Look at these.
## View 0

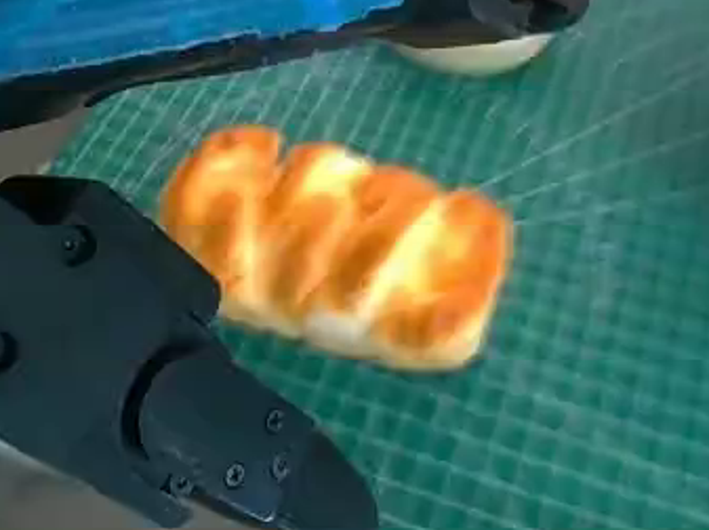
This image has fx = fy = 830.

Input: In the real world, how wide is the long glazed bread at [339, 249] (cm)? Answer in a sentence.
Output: It's about 6.0 cm across.
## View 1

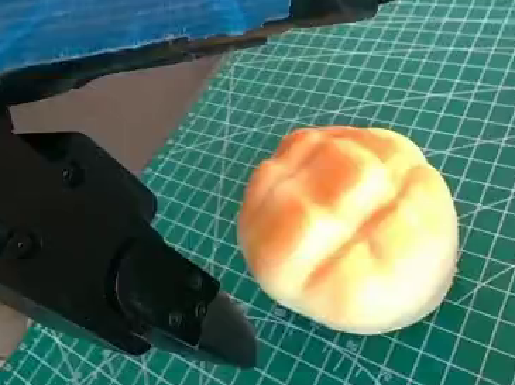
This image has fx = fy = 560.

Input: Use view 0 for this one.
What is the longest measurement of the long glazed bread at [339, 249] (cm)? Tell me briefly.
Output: About 10.8 cm, I think.
